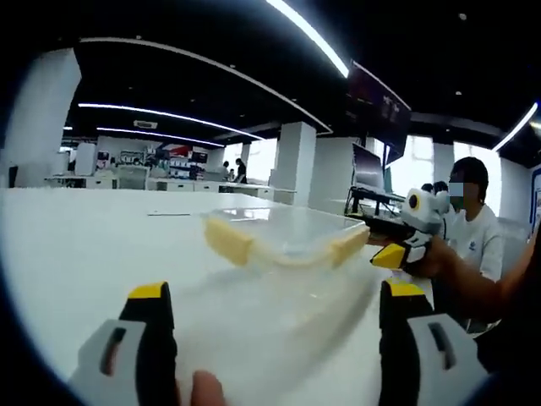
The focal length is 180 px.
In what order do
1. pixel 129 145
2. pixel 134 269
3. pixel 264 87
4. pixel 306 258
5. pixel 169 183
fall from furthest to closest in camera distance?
pixel 129 145 → pixel 264 87 → pixel 169 183 → pixel 134 269 → pixel 306 258

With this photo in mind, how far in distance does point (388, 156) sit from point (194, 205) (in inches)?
72.77

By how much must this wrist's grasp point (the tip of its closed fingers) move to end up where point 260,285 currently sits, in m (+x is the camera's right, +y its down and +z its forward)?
(-0.014, 0.046, 0.066)

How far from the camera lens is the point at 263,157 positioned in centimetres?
567.3

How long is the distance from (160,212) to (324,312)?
47.2 centimetres

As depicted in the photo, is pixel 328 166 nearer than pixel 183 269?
No

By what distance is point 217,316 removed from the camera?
0.126m

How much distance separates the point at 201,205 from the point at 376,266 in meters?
0.603

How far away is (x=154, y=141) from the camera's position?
5.118 meters

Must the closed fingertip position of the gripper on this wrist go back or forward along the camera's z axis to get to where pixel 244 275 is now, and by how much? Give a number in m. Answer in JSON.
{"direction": "forward", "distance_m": 0.084}

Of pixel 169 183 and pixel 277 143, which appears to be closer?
pixel 169 183

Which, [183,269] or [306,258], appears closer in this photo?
[306,258]

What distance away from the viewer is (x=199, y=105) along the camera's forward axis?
3771 mm

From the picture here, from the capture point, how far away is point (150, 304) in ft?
0.209

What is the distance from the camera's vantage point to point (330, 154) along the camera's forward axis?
499.4cm

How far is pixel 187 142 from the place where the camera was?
220.16 inches

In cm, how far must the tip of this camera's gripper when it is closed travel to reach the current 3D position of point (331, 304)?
9.3

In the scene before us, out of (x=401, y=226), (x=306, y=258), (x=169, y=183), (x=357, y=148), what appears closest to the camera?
(x=306, y=258)

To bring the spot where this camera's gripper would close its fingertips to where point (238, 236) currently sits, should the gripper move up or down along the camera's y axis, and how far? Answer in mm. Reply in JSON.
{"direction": "up", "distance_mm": 26}

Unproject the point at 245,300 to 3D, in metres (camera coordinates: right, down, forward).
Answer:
(-0.030, 0.099, 0.157)

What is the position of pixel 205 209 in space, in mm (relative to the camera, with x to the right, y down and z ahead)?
(-236, 25, 574)

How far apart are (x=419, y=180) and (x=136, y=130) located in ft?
28.316

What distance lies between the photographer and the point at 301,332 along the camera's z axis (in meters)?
0.119

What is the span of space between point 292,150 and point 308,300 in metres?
4.494

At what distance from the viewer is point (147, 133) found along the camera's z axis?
477.5 cm

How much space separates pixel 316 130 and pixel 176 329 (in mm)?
5334

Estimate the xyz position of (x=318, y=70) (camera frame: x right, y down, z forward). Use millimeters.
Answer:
(714, -2182, 2315)
